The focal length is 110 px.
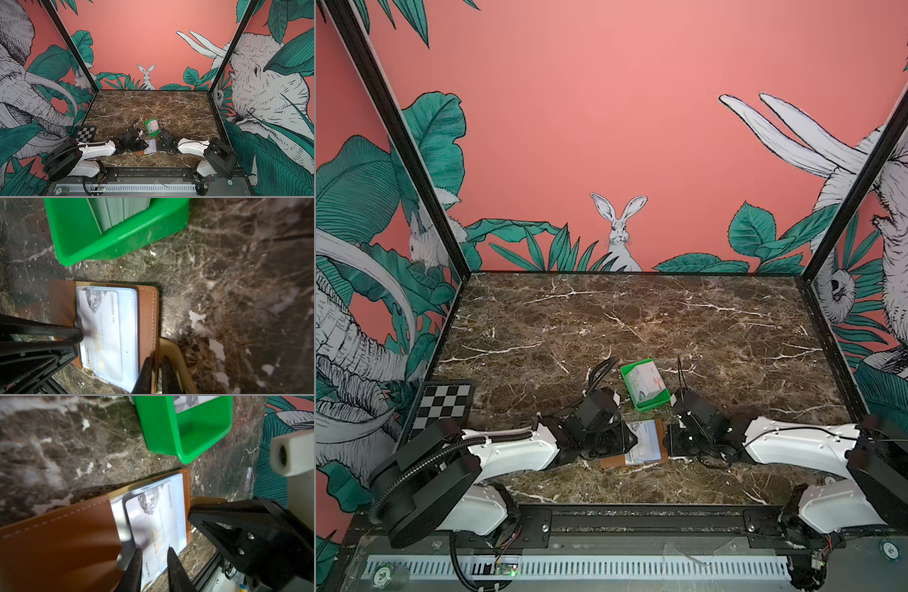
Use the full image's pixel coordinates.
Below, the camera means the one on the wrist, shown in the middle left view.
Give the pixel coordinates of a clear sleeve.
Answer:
[130,325]

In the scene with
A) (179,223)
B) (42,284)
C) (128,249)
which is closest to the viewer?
(179,223)

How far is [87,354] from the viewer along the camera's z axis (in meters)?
0.127

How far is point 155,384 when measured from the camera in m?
0.100

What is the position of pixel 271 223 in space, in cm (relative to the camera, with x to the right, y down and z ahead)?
(6.2, -3.9, 5.9)

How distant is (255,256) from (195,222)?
0.135 feet

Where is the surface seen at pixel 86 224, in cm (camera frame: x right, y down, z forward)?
(-5.9, -6.1, 9.4)

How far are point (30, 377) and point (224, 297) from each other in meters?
0.160

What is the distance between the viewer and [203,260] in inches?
2.94

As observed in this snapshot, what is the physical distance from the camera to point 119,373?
0.361 ft

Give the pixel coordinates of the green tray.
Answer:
[119, 243]

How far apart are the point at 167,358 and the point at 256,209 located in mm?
105

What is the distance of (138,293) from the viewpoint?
0.302 feet

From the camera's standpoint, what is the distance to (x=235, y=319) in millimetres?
71

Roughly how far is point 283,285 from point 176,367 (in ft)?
0.272

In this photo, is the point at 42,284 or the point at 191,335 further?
the point at 42,284

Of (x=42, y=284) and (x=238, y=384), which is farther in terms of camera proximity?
(x=42, y=284)

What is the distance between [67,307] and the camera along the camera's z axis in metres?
0.135

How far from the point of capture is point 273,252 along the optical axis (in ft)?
0.198
